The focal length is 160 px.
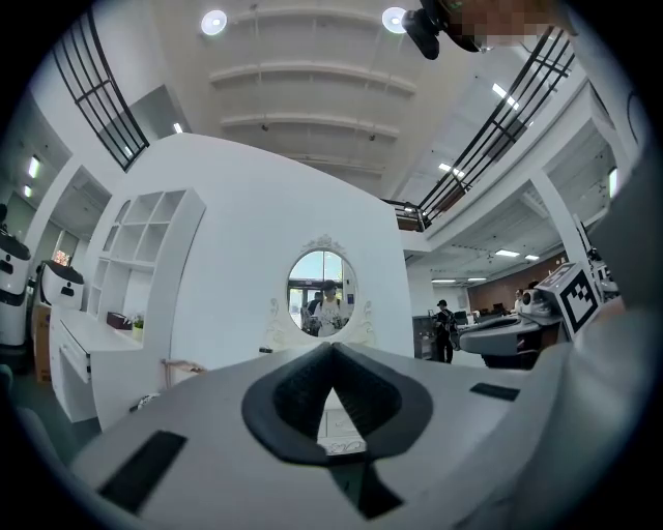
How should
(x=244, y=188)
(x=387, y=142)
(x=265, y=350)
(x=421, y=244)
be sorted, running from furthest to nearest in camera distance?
(x=387, y=142) → (x=421, y=244) → (x=244, y=188) → (x=265, y=350)

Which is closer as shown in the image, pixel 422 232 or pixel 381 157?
pixel 422 232

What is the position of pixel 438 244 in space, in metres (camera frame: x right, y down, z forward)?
(2.354, -0.392, 2.988)

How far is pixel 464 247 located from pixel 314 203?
13.942 feet

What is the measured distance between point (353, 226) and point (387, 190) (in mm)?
5146

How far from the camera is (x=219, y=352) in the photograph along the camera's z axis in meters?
0.775

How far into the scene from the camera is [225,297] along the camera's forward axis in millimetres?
896

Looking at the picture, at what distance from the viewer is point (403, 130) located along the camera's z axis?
3.804m

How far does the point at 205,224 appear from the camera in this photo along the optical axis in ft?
3.476

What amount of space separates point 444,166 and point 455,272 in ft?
12.249

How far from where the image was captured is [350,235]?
1.156 metres

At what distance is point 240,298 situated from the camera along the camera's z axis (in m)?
0.901

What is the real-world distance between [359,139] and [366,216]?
459.3 centimetres

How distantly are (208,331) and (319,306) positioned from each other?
29.60 inches

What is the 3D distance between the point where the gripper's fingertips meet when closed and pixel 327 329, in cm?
88.9

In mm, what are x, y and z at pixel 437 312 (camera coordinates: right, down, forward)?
(3152, 1455, 3951)

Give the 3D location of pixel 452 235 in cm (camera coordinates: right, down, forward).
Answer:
(243.7, -54.8, 264.0)

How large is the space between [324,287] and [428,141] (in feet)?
15.938

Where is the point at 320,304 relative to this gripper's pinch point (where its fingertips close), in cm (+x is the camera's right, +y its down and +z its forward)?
(-7.0, 21.6, 86.3)

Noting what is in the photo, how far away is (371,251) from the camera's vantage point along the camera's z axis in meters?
1.143

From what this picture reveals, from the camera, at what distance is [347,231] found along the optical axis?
45.95 inches

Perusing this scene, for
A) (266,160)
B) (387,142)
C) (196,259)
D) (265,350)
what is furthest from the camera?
(387,142)

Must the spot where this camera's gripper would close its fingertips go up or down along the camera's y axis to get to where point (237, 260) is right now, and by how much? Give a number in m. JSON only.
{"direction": "up", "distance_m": 0.070}

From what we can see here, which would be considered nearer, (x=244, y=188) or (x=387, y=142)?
(x=244, y=188)

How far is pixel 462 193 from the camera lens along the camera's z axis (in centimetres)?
237.1

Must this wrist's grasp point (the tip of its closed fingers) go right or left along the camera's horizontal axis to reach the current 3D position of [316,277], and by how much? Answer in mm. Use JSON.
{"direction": "left", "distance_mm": 101}

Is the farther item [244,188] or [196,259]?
[244,188]
